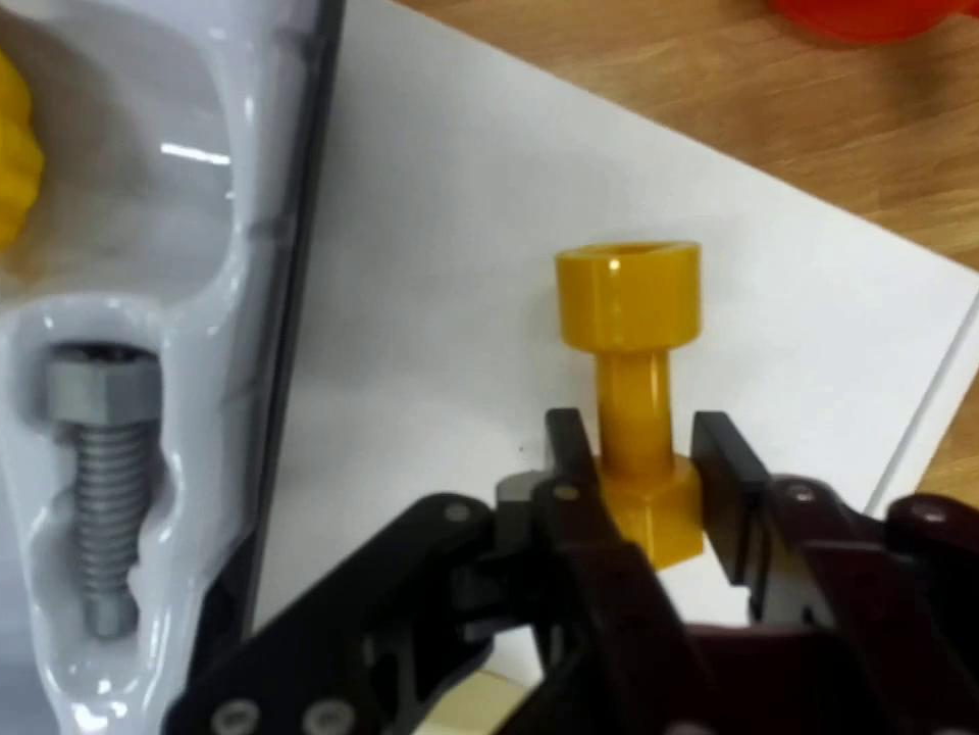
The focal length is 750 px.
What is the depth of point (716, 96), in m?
0.280
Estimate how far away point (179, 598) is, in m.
0.130
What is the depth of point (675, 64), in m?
0.275
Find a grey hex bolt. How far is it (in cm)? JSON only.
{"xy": [108, 481], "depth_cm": 12.5}
